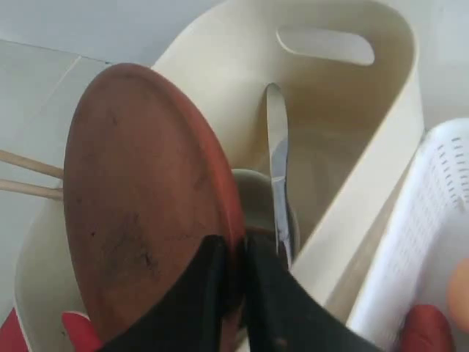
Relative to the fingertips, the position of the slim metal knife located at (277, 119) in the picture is higher.
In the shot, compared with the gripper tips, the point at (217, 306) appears lower.
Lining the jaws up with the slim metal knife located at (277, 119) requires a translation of 3.7 centimeters right and 0.4 centimeters up.
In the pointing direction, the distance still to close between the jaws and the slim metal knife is 18.6 centimeters.
